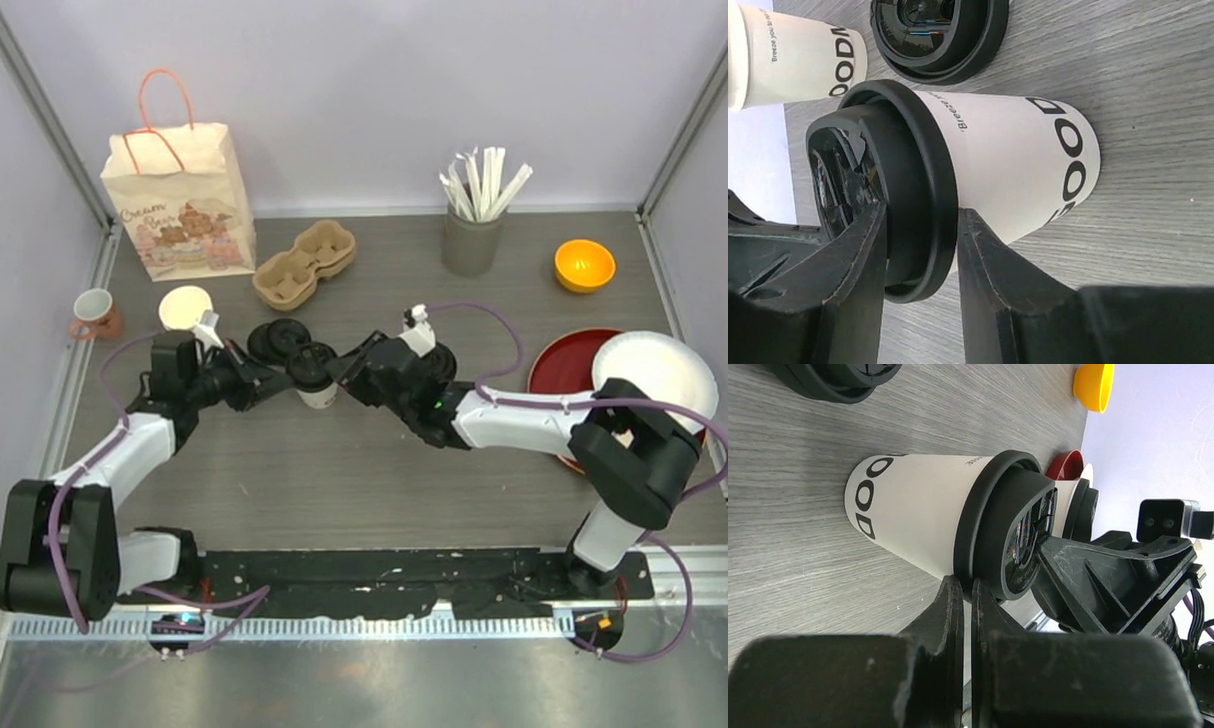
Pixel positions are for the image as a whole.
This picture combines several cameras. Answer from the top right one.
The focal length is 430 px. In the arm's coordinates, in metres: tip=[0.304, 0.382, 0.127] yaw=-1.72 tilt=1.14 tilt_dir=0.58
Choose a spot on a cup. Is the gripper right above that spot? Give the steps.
Cup: at (1017, 167)
Where the gripper would land: (1031, 204)
Gap right in the image ~ 0.003 m
Gap up in the image ~ 0.018 m
Image right, in the arm's axes = (cos(yaw), sin(yaw)) = (cos(-1.72), sin(-1.72)) = (-0.149, -0.989)
Image up, in the arm's axes = (-sin(yaw), cos(yaw)) = (0.989, -0.149)
Move = gap right * image right + gap up * image up = 0.003 * (-0.149, -0.989) + 0.018 * (0.989, -0.149) = (0.017, -0.006) m
New position = tip + move = (0.304, 0.382) + (0.017, -0.006) = (0.321, 0.376) m
Length of the move = sqrt(0.017**2 + (-0.006)**2) = 0.018 m
Lined up (within 0.02 m)? 0.018 < 0.02, so yes
